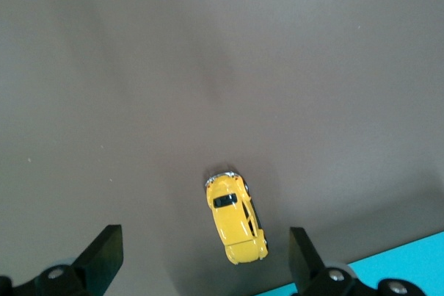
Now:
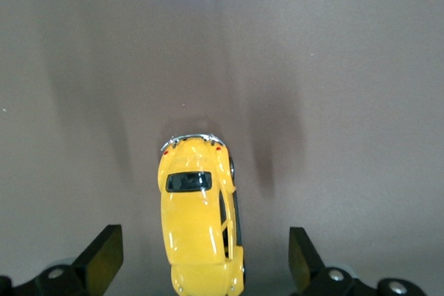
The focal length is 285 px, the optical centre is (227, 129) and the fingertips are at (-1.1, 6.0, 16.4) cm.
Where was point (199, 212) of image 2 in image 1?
[233, 215]
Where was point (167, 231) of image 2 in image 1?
[219, 229]
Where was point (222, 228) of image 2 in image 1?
[247, 220]
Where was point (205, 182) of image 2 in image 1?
[233, 199]
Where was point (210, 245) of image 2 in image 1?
[243, 231]
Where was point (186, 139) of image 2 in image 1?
[218, 177]
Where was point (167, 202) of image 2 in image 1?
[215, 213]
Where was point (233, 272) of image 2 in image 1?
[259, 244]
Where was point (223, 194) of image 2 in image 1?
[244, 202]
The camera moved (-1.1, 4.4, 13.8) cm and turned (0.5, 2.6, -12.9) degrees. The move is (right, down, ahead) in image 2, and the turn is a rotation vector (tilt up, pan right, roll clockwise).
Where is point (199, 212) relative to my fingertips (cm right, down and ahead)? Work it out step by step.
In image 1: (233, 215)
Lens distortion: small
Corrected for the turn = (233, 215) rotated by (-0.5, -2.6, 12.9) degrees = (200, 216)
Parallax in y = 216 - 212 = 4 px, too small to triangulate
Depth: about 15.6 cm
Right of the camera = (x - centre x) * depth / focal length = (199 - 227) * 15.6 / 285 = -1.5 cm
Down from the camera = (y - centre y) * depth / focal length = (212 - 129) * 15.6 / 285 = 4.5 cm
Offset = (right, down, depth) - fingertips = (-1.5, 4.5, 15.6) - (-1.1, 6.0, 16.4) = (-0.4, -1.5, -0.8) cm
Would closing now pinch that exact spot? maybe
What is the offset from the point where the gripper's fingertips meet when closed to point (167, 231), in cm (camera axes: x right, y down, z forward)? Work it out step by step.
In image 1: (219, 229)
Lens distortion: small
Corrected for the turn = (219, 229) rotated by (-0.5, -2.6, 12.9) degrees = (184, 226)
Parallax in x = 184 - 167 = 17 px
Pixels from centre = 184 - 227 = -43 px
Depth = (focal length * move right - pixels from centre * move ahead) / parallax = (285 * (-1.1) - (-43) * 13.8) / 17 = (-313.5 - (-593.4)) / 17 = 279.9 / 17 = 16.5 cm
Right of the camera = (x - centre x) * depth / focal length = (167 - 227) * 16.5 / 285 = -3.5 cm
Down from the camera = (y - centre y) * depth / focal length = (231 - 129) * 16.5 / 285 = 5.9 cm
Offset = (right, down, depth) - fingertips = (-3.5, 5.9, 16.5) - (-1.1, 6.0, 16.4) = (-2.4, -0.1, 0.1) cm
Would closing now pinch that exact spot? maybe
